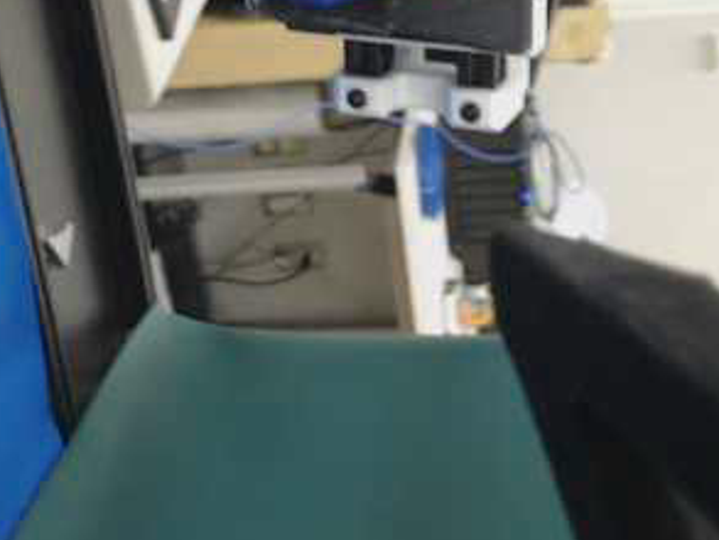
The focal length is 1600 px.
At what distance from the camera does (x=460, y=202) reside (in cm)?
229.0

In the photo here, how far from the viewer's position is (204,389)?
2.890 ft

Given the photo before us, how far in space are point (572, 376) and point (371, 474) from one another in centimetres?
67.4

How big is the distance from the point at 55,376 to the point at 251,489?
0.381ft

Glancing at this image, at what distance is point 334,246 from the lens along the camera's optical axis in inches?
111.76

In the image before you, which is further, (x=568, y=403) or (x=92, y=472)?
(x=92, y=472)

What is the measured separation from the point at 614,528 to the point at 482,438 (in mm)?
699

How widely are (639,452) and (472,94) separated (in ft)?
0.820

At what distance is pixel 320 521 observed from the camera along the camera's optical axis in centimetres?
77.0

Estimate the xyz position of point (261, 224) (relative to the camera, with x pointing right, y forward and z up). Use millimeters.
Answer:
(-176, 2851, 81)

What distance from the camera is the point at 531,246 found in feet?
0.481

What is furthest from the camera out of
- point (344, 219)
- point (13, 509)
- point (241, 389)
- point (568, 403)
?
point (344, 219)

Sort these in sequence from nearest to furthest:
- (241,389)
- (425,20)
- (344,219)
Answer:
(425,20) → (241,389) → (344,219)

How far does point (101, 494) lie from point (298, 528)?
4.11 inches

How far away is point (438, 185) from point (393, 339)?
1288 mm

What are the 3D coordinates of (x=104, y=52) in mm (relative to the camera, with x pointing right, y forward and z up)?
(-139, 860, 119)

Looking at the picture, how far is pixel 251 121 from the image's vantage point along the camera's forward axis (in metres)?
2.403

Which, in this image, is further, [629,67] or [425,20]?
[629,67]

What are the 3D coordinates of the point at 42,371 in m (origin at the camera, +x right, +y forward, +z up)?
(-0.160, 0.804, -0.052)

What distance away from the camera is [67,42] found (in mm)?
835

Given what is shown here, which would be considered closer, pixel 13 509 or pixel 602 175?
pixel 13 509

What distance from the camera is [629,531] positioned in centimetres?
12.9

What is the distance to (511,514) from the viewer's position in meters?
0.768
